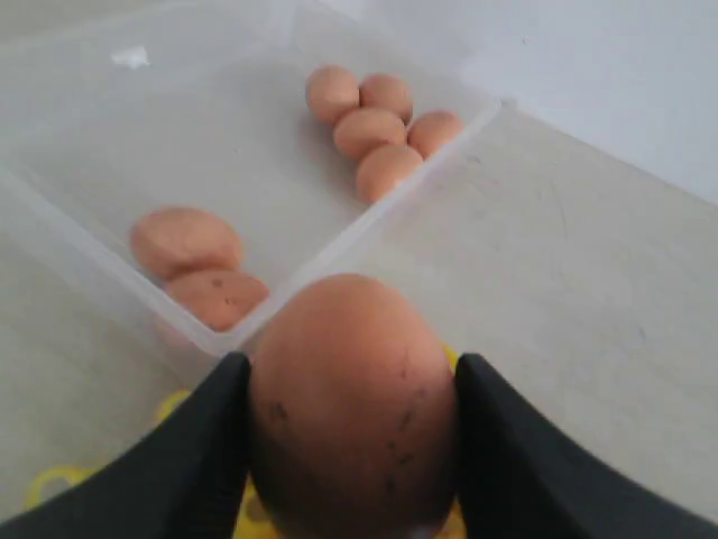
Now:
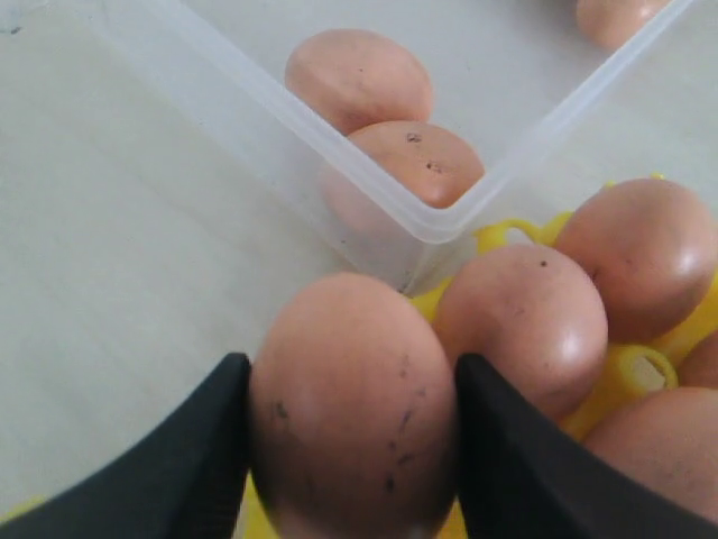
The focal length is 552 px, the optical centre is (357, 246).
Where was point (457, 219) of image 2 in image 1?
[235, 339]
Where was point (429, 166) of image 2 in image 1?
[226, 301]
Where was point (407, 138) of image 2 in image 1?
[212, 283]
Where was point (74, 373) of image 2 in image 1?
out of view
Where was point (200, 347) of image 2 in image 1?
[49, 448]
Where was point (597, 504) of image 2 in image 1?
on the gripper
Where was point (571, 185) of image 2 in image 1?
hidden
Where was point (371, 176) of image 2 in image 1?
[177, 314]
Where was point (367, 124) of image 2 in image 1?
[188, 272]
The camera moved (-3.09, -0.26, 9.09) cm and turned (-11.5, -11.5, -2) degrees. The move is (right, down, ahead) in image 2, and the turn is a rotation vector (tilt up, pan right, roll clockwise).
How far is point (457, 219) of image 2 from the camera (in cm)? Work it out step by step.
Match in image 1: (235, 339)
Lens distortion: small
With the camera's turn undone = (235, 339) rotated by (11.5, 11.5, 2) degrees = (348, 224)
Disparity in x = 348 - 457 = -109 px
Pixels from centre = 348 - 357 = -9 px
Depth = (focal length × move right - pixels from centre × move ahead) / disparity = (552 × (-3.09) - (-9) × 9.09) / (-109) = (-1705.68 - (-81.81)) / (-109) = -1623.87 / (-109) = 14.9 cm
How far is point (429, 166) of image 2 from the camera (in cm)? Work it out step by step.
Match in image 1: (226, 301)
Lens distortion: small
With the camera's turn undone = (226, 301) rotated by (11.5, 11.5, 2) degrees = (340, 187)
Disparity in x = 340 - 429 = -89 px
Pixels from centre = 340 - 357 = -17 px
Depth = (focal length × move right - pixels from centre × move ahead) / disparity = (552 × (-3.09) - (-17) × 9.09) / (-89) = (-1705.68 - (-154.53)) / (-89) = -1551.15 / (-89) = 17.4 cm
